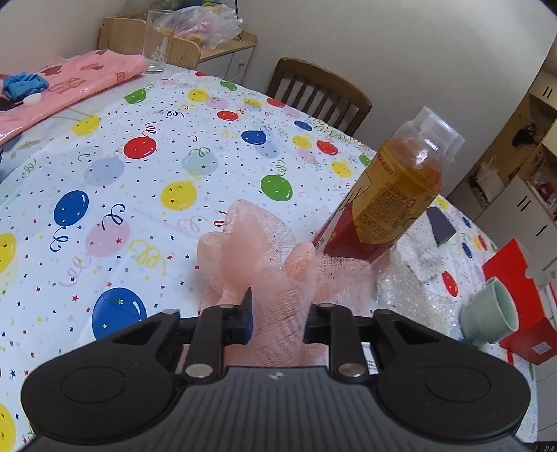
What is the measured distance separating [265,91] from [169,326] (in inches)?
48.01

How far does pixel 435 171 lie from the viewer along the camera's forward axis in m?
0.17

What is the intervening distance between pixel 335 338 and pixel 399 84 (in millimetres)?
1232

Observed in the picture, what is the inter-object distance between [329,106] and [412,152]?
40.87 inches

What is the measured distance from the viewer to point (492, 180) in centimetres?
211.5

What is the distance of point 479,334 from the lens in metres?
0.26

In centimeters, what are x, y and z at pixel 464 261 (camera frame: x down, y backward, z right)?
(6.0, -41.9, 37.7)

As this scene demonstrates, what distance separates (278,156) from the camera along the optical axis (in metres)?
0.38

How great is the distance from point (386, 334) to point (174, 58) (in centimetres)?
67.6

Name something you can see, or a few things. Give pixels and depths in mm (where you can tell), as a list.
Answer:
- peach-pink mesh bath pouf [267, 256]
- clear cap [438, 131]
- balloon-print table [105, 173]: 236 mm

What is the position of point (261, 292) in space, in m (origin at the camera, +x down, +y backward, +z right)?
(0.030, -0.125, -0.007)

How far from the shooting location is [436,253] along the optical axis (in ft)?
1.06

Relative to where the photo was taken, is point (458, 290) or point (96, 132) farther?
point (458, 290)

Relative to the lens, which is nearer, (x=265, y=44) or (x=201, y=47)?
(x=201, y=47)

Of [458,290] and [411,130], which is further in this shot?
[458,290]

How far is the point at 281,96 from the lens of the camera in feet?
3.55

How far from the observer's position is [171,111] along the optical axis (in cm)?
35.9

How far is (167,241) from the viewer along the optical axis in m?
0.22
